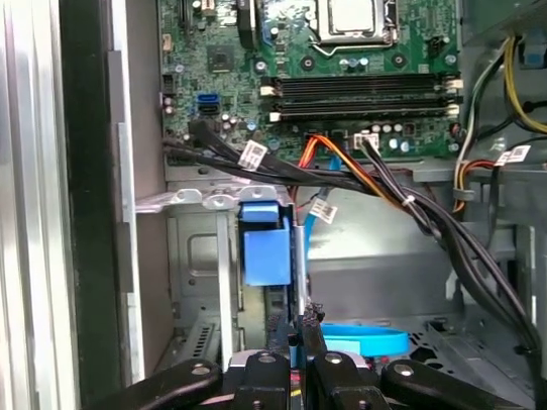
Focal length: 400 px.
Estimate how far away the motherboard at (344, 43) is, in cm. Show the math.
True span ~ 24.2 cm
Endpoints: (161, 43), (457, 43)
Span in the image = 457 - 161 = 296 px
Depth = focal length * true span / span in the image = 400 * 24.2 / 296 = 32.7 cm
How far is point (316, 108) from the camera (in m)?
0.32
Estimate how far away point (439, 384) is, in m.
0.10
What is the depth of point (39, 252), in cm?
34.5
